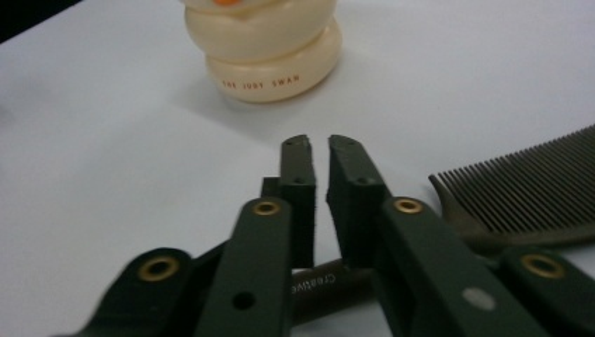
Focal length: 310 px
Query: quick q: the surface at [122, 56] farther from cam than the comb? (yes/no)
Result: yes
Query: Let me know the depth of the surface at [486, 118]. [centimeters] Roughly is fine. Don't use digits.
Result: seventeen centimetres
